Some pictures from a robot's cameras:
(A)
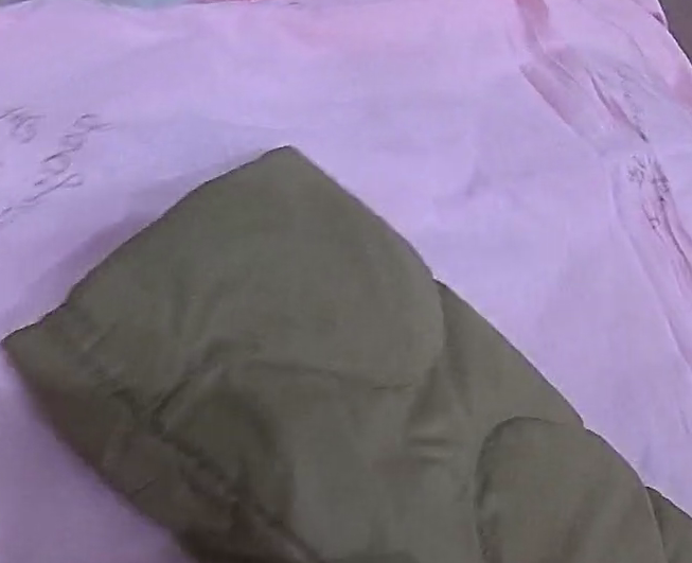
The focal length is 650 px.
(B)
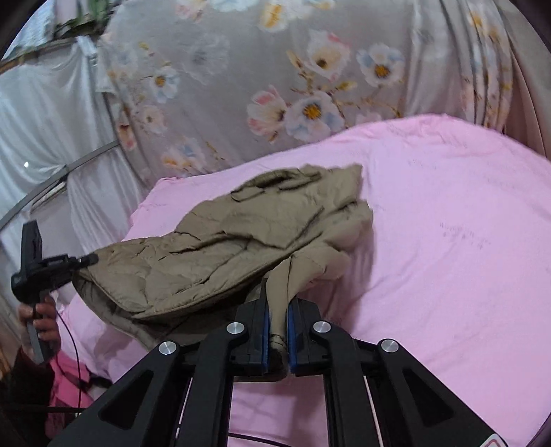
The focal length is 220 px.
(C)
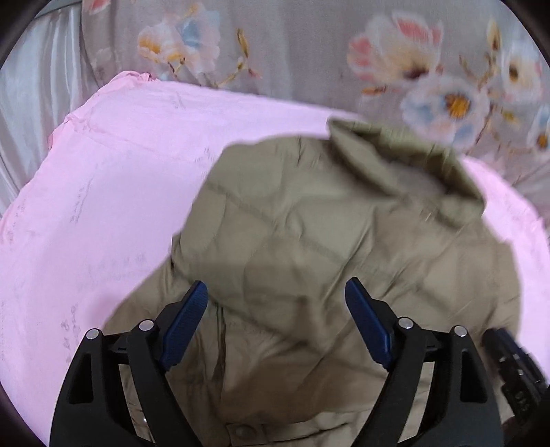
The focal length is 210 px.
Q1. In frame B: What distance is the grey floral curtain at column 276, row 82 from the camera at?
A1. 65.6 cm

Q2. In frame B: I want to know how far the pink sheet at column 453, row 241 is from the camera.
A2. 23.0 cm

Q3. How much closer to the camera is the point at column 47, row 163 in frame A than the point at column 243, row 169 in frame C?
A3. 6.7 cm

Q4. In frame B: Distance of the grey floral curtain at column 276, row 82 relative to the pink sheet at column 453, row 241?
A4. 71.5 cm

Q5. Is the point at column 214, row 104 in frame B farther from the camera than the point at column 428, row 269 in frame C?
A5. yes

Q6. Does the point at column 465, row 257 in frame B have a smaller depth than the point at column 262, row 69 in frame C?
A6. yes

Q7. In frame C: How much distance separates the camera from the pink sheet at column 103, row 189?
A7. 22.7 cm

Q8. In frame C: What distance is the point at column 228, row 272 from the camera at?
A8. 15.5 cm

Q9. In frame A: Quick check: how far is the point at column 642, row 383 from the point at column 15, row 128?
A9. 22.0 cm

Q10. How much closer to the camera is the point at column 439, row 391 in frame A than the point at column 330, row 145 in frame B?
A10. 57.6 cm

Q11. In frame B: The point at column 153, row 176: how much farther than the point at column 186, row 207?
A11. 25.5 cm

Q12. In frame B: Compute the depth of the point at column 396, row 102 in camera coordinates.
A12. 59.3 cm

